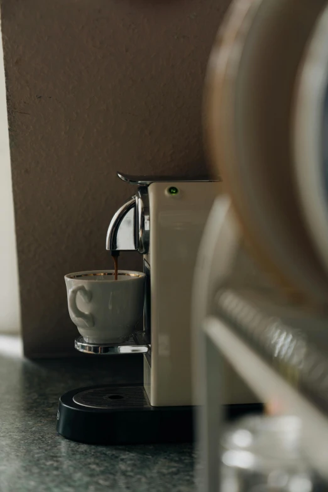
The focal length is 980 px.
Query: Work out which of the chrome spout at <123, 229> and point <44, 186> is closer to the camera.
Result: The chrome spout at <123, 229>.
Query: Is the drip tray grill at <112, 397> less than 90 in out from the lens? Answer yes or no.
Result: Yes.
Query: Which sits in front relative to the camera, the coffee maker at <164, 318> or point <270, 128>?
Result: Point <270, 128>.
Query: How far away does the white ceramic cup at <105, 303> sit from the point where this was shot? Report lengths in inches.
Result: Around 39.4 in.
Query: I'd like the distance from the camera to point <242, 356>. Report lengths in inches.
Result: Around 21.1 in.
